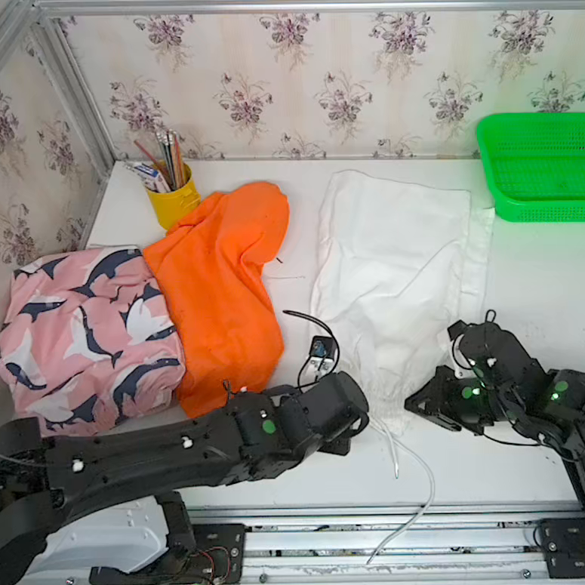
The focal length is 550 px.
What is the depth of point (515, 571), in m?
0.739
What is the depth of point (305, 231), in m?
1.100
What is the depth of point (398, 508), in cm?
80.2
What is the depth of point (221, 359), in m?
0.904
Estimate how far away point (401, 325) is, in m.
0.922
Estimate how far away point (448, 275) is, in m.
1.006
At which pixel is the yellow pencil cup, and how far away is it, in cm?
(171, 207), 105.4 cm
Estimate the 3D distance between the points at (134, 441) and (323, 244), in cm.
59.3
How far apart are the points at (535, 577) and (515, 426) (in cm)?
26.9
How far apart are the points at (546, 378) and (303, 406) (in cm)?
28.8
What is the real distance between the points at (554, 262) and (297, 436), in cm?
66.3
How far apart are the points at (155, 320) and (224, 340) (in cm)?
11.6
